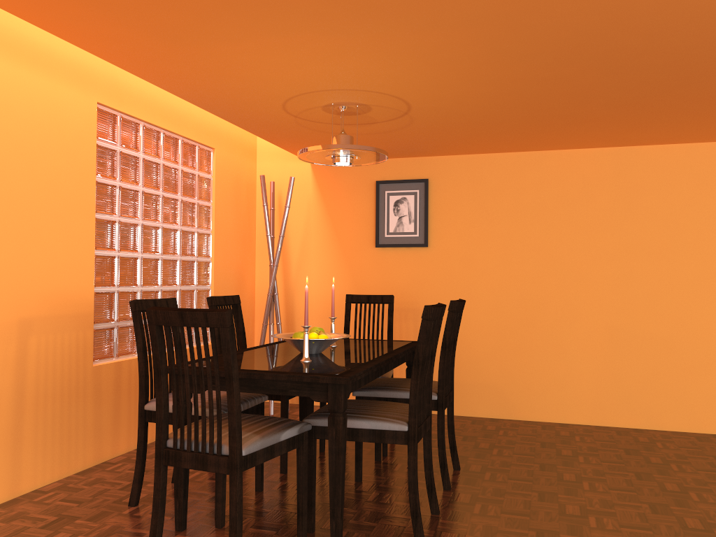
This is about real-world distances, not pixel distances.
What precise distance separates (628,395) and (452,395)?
4.96 feet

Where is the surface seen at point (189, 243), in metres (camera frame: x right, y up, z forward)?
(-1.01, 0.15, 3.71)

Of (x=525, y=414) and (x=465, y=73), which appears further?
(x=525, y=414)

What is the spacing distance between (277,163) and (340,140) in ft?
5.36

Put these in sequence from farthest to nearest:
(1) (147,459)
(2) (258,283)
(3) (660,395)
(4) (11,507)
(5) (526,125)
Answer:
1. (2) (258,283)
2. (3) (660,395)
3. (5) (526,125)
4. (1) (147,459)
5. (4) (11,507)

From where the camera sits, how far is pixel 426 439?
2346 mm

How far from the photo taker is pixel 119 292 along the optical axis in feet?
10.2

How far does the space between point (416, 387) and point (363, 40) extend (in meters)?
1.21

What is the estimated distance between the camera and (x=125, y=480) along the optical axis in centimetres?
272

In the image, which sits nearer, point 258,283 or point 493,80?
point 493,80

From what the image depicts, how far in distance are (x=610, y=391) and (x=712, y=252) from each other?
1015mm

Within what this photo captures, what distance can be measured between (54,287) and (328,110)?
1.49 meters

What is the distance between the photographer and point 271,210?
14.1ft

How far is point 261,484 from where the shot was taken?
258 centimetres

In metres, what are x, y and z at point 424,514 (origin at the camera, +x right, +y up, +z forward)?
(0.25, -0.93, 2.35)

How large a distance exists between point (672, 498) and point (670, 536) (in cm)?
42

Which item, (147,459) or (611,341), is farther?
(611,341)

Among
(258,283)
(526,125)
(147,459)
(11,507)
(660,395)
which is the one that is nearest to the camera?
(11,507)

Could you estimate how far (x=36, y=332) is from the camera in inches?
102

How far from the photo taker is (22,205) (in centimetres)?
251

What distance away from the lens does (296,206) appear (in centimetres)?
443

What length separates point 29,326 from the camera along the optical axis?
2.55 m

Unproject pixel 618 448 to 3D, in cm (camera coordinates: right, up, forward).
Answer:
(138, -96, 329)
